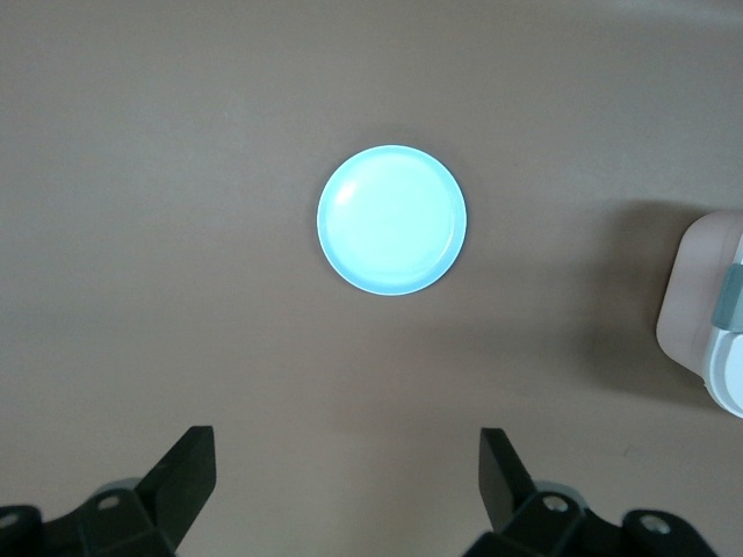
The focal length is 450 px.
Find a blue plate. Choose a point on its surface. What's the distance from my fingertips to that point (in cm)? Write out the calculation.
Where the fingertips would meet: pixel (347, 453), depth ≈ 16.4 cm
Blue plate: pixel (391, 219), depth ≈ 57.6 cm
Ahead = object depth - fingertip depth = 57.6 - 16.4 = 41.2 cm
Right of the fingertips ≈ 3.1 cm
Down from the fingertips ≈ -14.4 cm
Straight-line distance = √(ahead² + right² + down²) = √(41.2² + 3.1² + (-14.4)²) = 43.8 cm
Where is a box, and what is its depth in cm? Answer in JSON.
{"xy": [705, 313], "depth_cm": 48.0}
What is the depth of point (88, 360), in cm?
61.9
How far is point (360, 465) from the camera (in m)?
0.632
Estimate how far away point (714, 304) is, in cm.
46.7
